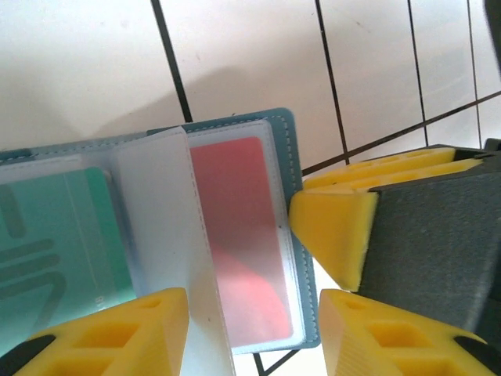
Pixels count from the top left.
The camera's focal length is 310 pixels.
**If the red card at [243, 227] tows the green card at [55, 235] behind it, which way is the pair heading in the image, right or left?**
Right.

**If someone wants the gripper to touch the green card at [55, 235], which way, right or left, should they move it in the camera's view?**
Left.

